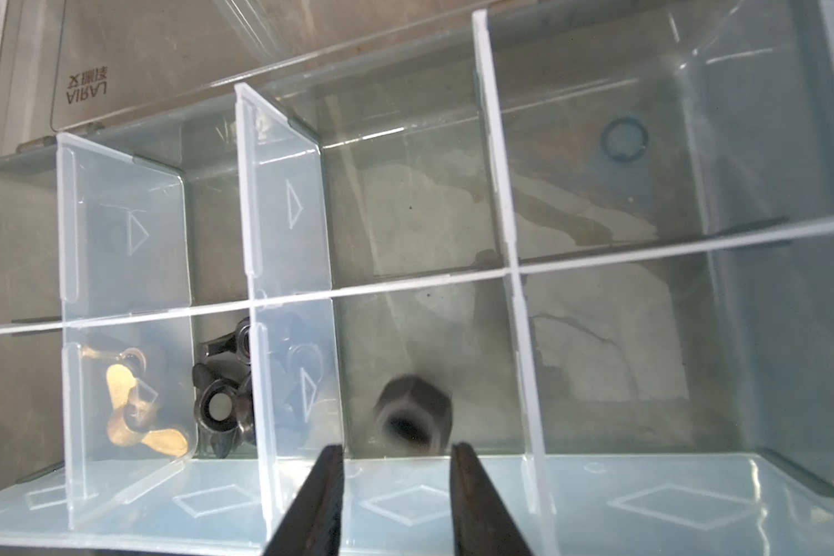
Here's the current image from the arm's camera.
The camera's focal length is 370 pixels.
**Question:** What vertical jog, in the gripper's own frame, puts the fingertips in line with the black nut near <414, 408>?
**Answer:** down: 2.5 cm

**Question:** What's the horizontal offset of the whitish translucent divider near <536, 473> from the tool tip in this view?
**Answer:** right: 3.4 cm

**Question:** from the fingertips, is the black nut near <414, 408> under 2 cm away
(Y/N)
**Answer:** N

